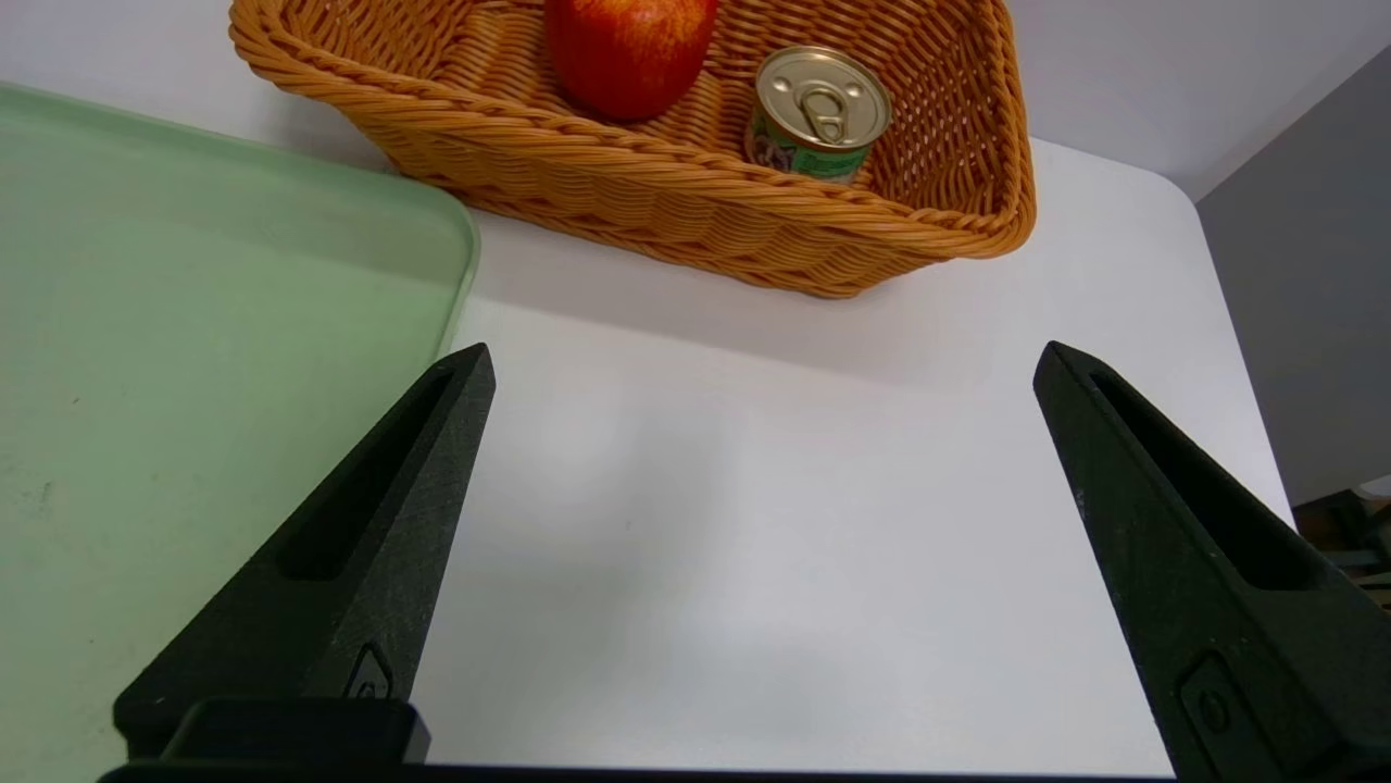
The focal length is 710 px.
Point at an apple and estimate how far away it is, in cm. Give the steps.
Position in the image: (630, 45)
Opposite edges: (553, 60), (703, 60)
Size in the image = 703 - 553 = 150 px
True size: about 6.8 cm
Distance from the camera = focal length * true size / size in the image = 710 * 6.8 / 150 = 32.2 cm
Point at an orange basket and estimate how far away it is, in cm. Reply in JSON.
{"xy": [785, 215], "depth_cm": 25.2}
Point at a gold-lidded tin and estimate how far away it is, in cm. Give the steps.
Position in the image: (823, 112)
Opposite edges: (758, 100), (887, 126)
Size in the image = sqrt((887 - 758)^2 + (126 - 100)^2) = 132 px
True size: about 6.3 cm
Distance from the camera = focal length * true size / size in the image = 710 * 6.3 / 132 = 33.9 cm
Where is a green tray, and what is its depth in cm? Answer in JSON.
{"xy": [239, 275], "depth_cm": 27.8}
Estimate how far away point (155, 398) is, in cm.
24.9
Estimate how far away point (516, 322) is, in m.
0.298
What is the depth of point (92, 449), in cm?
23.6
